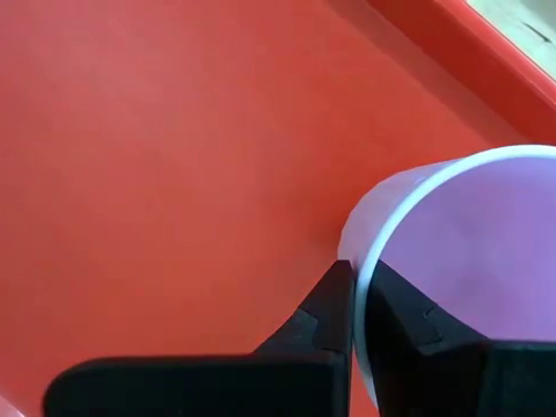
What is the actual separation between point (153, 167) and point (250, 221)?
0.062m

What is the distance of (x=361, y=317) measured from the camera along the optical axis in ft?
0.289

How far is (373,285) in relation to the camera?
85mm

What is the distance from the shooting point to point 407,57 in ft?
0.616

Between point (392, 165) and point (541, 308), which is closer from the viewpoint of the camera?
point (541, 308)

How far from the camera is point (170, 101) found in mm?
211

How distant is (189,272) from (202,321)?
2.9 cm

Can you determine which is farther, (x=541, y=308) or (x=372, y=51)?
(x=372, y=51)

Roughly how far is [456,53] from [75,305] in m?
0.251

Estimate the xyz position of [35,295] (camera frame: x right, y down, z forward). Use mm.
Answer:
(-142, 52, 238)

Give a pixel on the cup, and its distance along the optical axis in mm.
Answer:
[520,290], 134 mm

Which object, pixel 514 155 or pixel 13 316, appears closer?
pixel 514 155

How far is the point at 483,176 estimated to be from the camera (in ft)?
0.406

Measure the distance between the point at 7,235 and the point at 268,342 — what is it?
0.232m

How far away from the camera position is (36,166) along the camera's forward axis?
0.228 metres

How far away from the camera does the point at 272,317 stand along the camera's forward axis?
21.5cm

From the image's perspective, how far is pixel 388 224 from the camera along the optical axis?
87 mm

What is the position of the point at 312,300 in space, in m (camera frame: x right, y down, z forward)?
(0.007, 0.019, 0.077)
